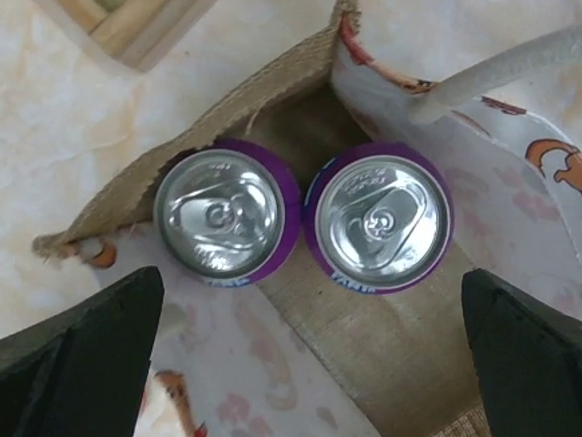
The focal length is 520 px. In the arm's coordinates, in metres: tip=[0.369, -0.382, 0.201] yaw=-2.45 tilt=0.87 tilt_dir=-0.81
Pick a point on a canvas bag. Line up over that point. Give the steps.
Canvas bag: pixel (526, 209)
Where the gripper would land: (327, 263)
Gap right in the picture ≈ 0.083 m
Gap up in the picture ≈ 0.021 m
Picture right, in the arm's axes = (cos(yaw), sin(yaw)) = (cos(-2.45), sin(-2.45)) = (-0.770, -0.638)
Picture up, in the arm's axes = (-sin(yaw), cos(yaw)) = (0.638, -0.770)
Move = gap right × picture right + gap up × picture up = 0.083 × (-0.770, -0.638) + 0.021 × (0.638, -0.770) = (-0.051, -0.069) m
New position = tip + move = (0.369, -0.382) + (-0.051, -0.069) = (0.318, -0.451) m
Length of the move = √((-0.051)² + (-0.069)²) = 0.086 m
Lined up before the move (within 0.02 m)? 0.086 ≥ 0.02, so no
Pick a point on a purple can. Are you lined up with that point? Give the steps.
Purple can: pixel (377, 209)
Where the gripper would land: (327, 263)
Gap right in the picture ≈ 0.020 m
Gap up in the picture ≈ 0.021 m
Picture right, in the arm's axes = (cos(yaw), sin(yaw)) = (cos(-2.45), sin(-2.45)) = (-0.770, -0.638)
Picture up, in the arm's axes = (-sin(yaw), cos(yaw)) = (0.638, -0.770)
Move = gap right × picture right + gap up × picture up = 0.020 × (-0.770, -0.638) + 0.021 × (0.638, -0.770) = (-0.002, -0.029) m
New position = tip + move = (0.369, -0.382) + (-0.002, -0.029) = (0.367, -0.411) m
Length of the move = √((-0.002)² + (-0.029)²) = 0.029 m
Lined up (within 0.02 m)? 0.029 ≥ 0.02, so no
